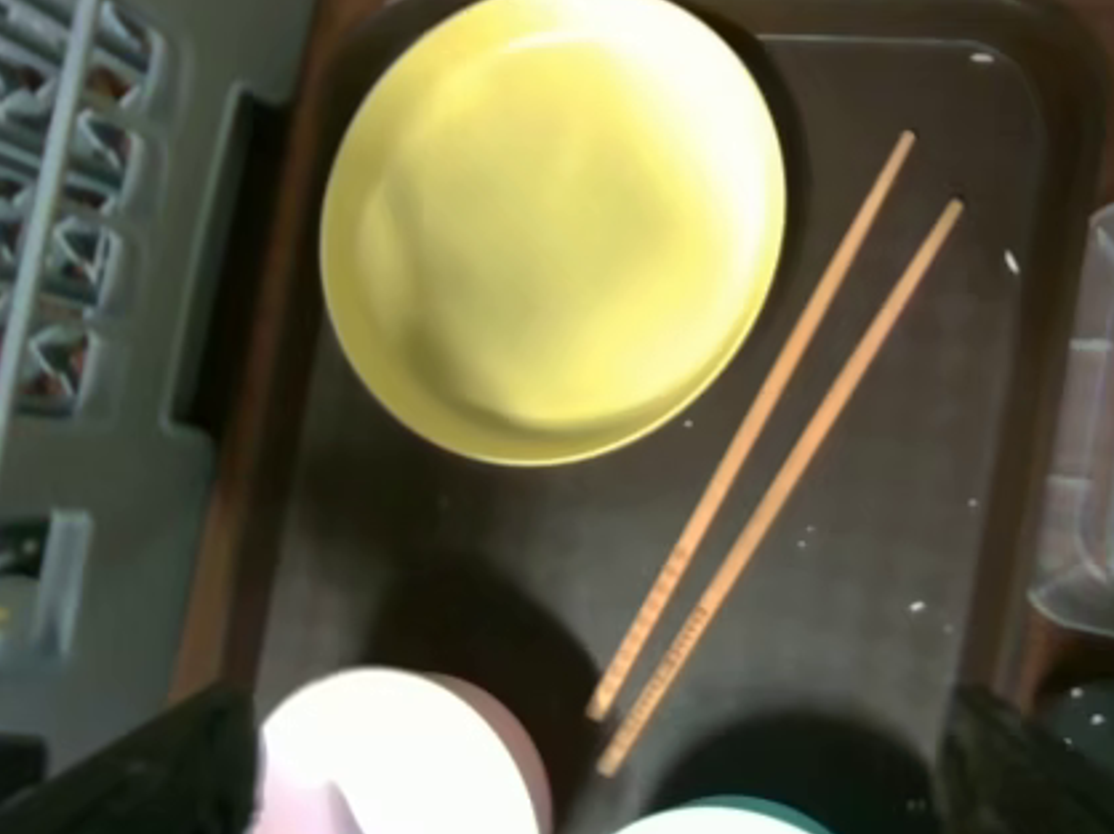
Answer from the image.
I'm curious how wide the yellow plate located at x=555, y=203 is. (in centimeters) A rough figure will do. Answer in JSON.
Answer: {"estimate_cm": 19}
Estimate depth: the wooden chopstick located at x=880, y=326. (in centimeters) A rough figure will do. Answer in JSON.
Answer: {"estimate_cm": 30}
